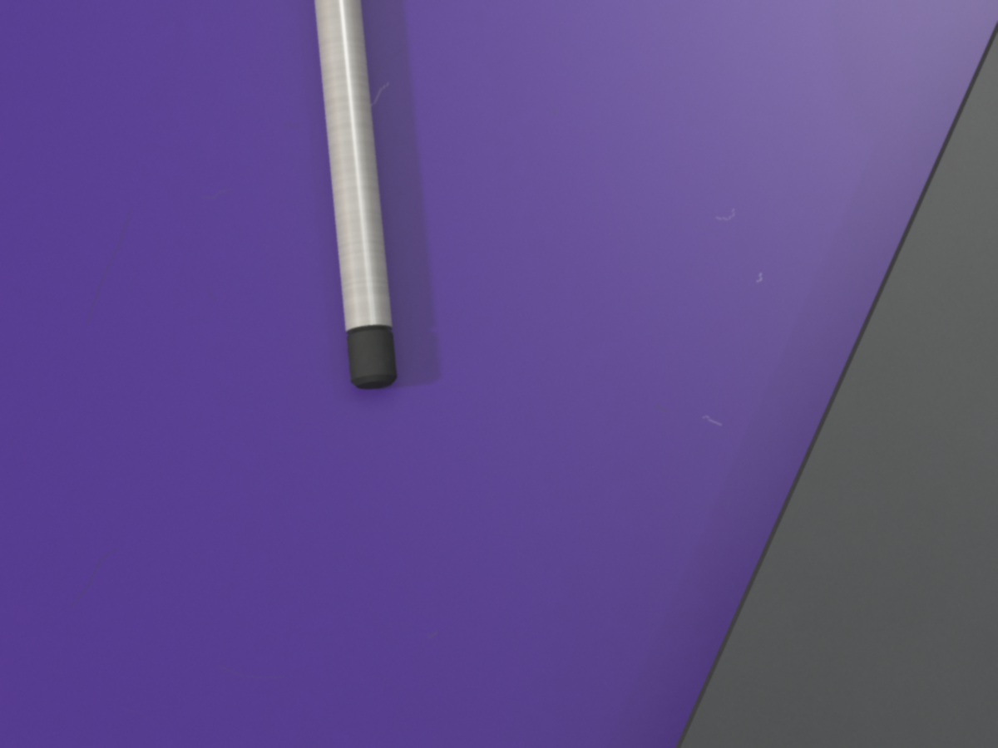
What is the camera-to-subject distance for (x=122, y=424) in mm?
776

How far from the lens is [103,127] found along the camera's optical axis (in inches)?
31.04

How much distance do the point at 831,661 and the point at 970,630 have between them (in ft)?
0.08

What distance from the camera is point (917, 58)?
79.2cm

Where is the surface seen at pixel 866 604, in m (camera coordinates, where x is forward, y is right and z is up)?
(0.738, 0.062, -0.039)

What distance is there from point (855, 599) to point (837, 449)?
2.6 centimetres

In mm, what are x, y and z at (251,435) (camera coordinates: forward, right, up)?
(776, -44, -11)

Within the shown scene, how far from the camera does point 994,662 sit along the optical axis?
73.6 cm

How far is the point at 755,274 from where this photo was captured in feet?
2.57

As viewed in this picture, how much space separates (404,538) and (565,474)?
31 millimetres

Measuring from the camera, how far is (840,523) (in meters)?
0.74

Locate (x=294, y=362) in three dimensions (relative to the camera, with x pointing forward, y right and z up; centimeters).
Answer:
(77.9, -3.7, 0.2)

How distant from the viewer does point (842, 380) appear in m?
0.75

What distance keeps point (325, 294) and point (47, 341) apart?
0.05 metres

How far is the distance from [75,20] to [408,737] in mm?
145

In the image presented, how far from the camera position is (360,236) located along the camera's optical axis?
2.544 ft

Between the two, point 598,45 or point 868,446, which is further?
point 598,45

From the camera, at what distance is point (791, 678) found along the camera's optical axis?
735 mm

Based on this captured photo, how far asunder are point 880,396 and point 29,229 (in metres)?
0.16
